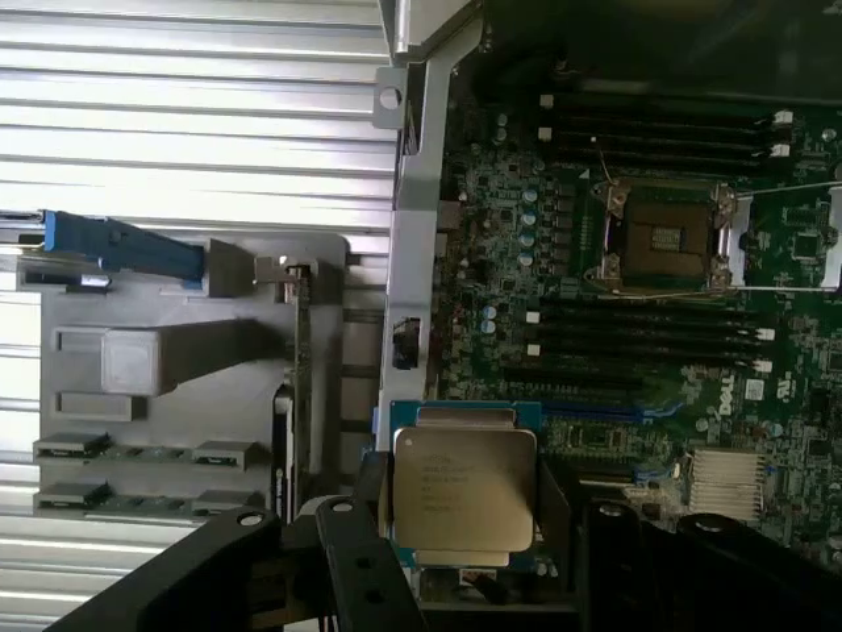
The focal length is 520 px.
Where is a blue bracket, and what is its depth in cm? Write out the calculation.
Pixel: (115, 244)
Opposite edges: (120, 268), (127, 224)
Size in pixels = √((127 - 120)² + (268 - 224)²) = 45 px
Physical size ≈ 2.1 cm
Depth = focal length × physical size / size in pixels = 520 × 2.1 / 45 = 24.3 cm
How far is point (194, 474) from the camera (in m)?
0.365
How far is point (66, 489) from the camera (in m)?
0.360
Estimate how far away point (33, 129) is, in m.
0.371
